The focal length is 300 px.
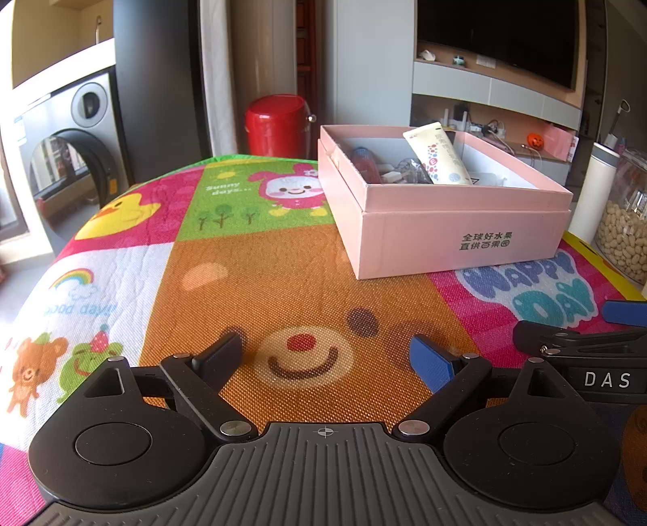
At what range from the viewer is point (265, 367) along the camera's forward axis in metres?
0.150

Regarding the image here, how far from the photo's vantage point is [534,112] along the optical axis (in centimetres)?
159.7

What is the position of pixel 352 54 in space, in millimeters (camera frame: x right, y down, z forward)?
(148, -1107, 1297)

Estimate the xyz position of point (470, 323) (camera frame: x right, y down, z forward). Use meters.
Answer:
(0.092, 0.035, 0.172)

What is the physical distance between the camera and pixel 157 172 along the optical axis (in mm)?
1059

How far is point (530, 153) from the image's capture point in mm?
1824

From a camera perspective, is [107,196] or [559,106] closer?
[107,196]

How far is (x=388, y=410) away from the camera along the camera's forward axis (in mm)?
129

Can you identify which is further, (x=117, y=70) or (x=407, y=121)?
(x=407, y=121)

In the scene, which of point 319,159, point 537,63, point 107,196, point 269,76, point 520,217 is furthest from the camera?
point 537,63

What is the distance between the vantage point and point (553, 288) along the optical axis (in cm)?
19.6

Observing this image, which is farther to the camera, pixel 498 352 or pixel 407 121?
pixel 407 121

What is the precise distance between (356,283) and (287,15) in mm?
1434

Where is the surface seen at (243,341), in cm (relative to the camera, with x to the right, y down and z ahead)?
(-4.6, 4.2, 16.4)

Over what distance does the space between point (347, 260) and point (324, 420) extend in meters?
0.126

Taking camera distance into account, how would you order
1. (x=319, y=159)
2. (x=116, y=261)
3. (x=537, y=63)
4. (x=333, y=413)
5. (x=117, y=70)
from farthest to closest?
(x=537, y=63), (x=117, y=70), (x=319, y=159), (x=116, y=261), (x=333, y=413)

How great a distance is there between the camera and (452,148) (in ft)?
0.894

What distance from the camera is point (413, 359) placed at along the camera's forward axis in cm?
14.1

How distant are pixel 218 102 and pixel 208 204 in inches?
34.32

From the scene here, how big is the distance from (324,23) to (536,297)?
1.733 m

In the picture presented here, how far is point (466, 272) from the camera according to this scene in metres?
0.214

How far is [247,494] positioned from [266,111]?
1157mm

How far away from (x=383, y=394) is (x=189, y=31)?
1206mm
